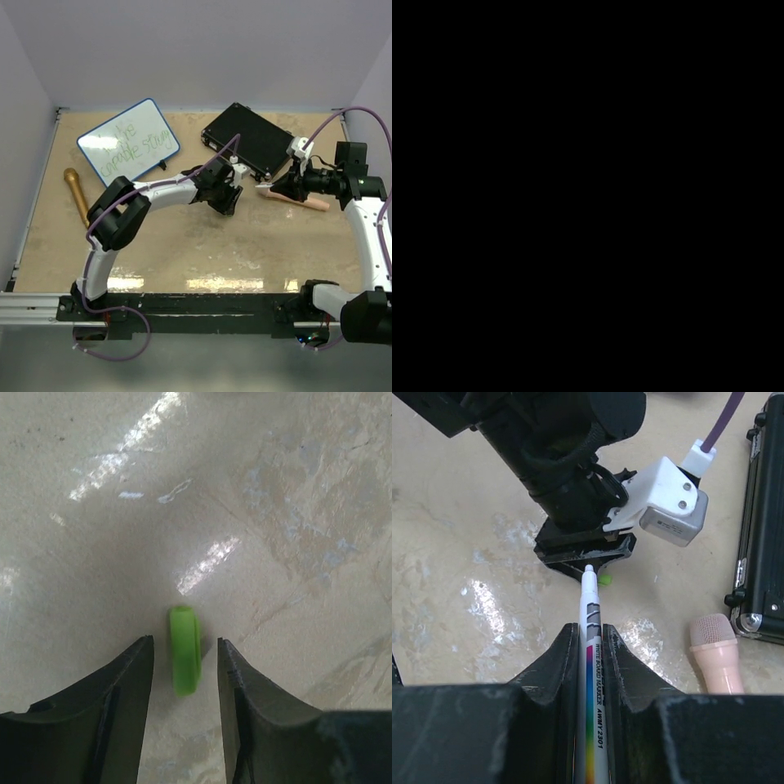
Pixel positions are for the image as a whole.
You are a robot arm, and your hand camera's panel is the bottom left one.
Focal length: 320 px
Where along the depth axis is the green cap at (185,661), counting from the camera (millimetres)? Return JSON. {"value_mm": 145}
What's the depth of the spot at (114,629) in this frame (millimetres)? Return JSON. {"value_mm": 145}
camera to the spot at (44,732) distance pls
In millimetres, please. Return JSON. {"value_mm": 48}
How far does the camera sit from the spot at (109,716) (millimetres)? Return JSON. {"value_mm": 78}
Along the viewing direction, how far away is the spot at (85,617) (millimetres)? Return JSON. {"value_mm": 140}
